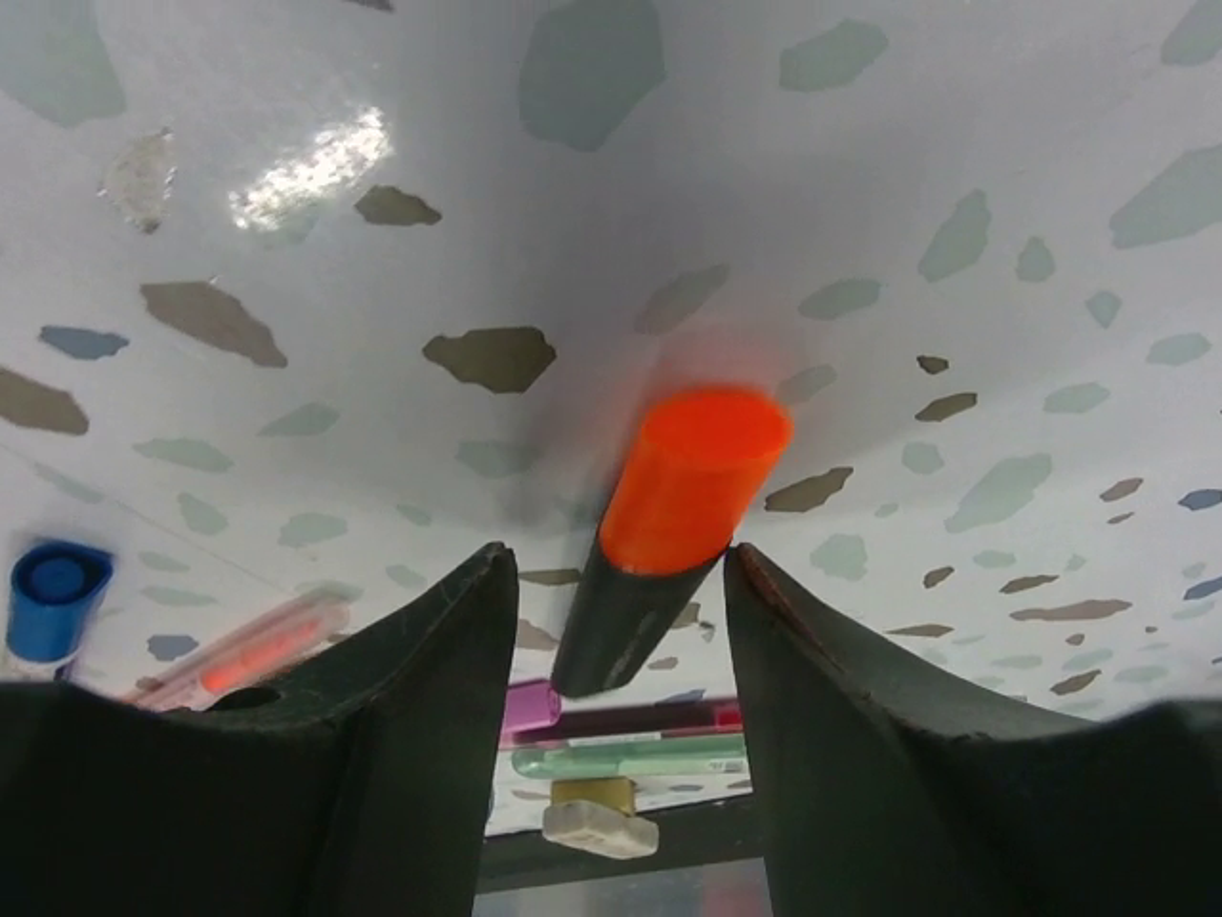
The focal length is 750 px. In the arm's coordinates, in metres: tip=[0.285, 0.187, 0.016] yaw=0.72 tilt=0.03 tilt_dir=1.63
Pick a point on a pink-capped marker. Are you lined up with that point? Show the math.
Pink-capped marker: pixel (531, 705)
Spot straight below the gripper: (619, 560)
Gap right in the image ≈ -0.025 m
Gap up in the image ≈ -0.088 m
Image right, in the arm's axes = (cos(yaw), sin(yaw)) = (cos(0.72), sin(0.72)) = (0.752, 0.659)
Image up, in the arm's axes = (-sin(yaw), cos(yaw)) = (-0.659, 0.752)
Move = gap right × image right + gap up × image up = -0.025 × (0.752, 0.659) + (-0.088) × (-0.659, 0.752) = (0.039, -0.083) m
New position = tip + move = (0.285, 0.187) + (0.039, -0.083) = (0.324, 0.104) m
Distance to move = √(0.039² + (-0.083)²) = 0.092 m
Lined up (within 0.02 m)? 0.092 ≥ 0.02, so no
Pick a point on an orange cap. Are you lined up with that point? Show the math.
Orange cap: pixel (707, 447)
Spot straight below the gripper: (619, 560)
Gap right in the image ≈ 0.015 m
Gap up in the image ≈ 0.038 m
Image right, in the arm's axes = (cos(yaw), sin(yaw)) = (cos(0.72), sin(0.72)) = (0.752, 0.659)
Image up, in the arm's axes = (-sin(yaw), cos(yaw)) = (-0.659, 0.752)
Move = gap right × image right + gap up × image up = 0.015 × (0.752, 0.659) + 0.038 × (-0.659, 0.752) = (-0.014, 0.038) m
New position = tip + move = (0.285, 0.187) + (-0.014, 0.038) = (0.271, 0.225) m
Distance to move = √((-0.014)² + 0.038²) = 0.040 m
Lined up (within 0.02 m)? 0.040 ≥ 0.02, so no
